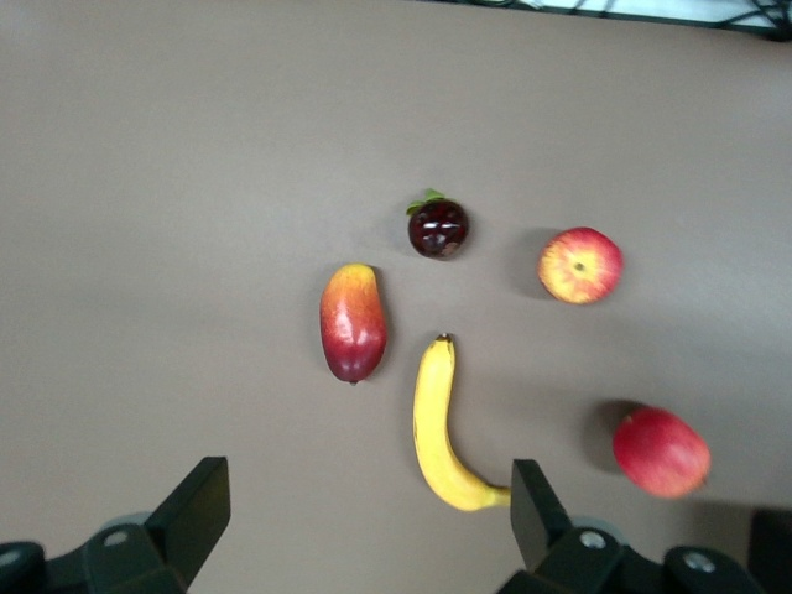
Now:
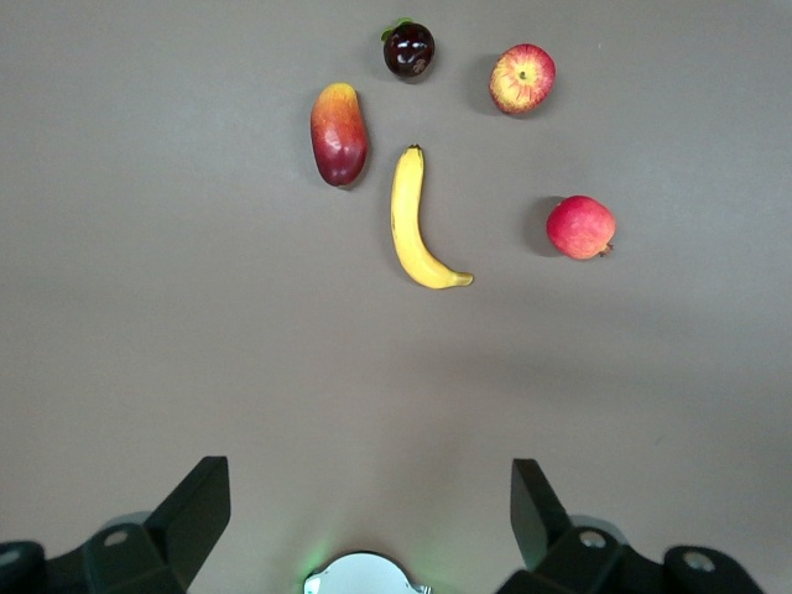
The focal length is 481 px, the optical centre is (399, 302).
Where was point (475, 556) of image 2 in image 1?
out of view
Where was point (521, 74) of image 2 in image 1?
[578, 266]
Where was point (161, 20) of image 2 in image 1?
[169, 189]
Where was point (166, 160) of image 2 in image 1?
[163, 335]
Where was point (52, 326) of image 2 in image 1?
[29, 510]
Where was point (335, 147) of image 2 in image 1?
[347, 340]
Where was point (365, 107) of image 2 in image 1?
[387, 285]
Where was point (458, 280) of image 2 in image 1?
[497, 498]
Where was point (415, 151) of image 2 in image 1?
[444, 344]
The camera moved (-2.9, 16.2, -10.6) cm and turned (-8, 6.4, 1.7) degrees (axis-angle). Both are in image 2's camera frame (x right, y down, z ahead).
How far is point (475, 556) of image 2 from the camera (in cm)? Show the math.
In image 1: out of view, so can't triangulate
Estimated depth ≈ 73.8 cm
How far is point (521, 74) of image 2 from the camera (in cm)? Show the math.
In image 1: (578, 266)
Lens distortion: small
With the camera's turn undone = (578, 266) rotated by (8, -6.4, -1.7) degrees = (520, 195)
Parallax in y = 195 − 74 = 121 px
Pixels from centre = 195 − 302 = -107 px
Depth = (focal length × move down − pixels from centre × move ahead) ÷ parallax = (481 × 16.2 − (-107) × (-10.6)) ÷ 121 = (7792.2 − 1134.2) ÷ 121 = 6658 ÷ 121 = 55.0 cm
